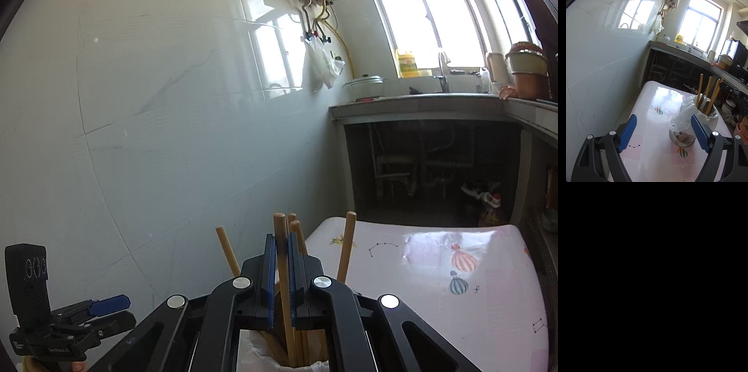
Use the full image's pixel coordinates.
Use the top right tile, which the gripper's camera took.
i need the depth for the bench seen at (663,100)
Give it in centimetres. 47.6
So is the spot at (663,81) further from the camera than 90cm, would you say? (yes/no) yes
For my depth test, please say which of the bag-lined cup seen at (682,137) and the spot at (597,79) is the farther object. spot at (597,79)
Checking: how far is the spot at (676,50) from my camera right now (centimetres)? 104.2
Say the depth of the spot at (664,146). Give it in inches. 9.8
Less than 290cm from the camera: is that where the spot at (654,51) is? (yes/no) yes
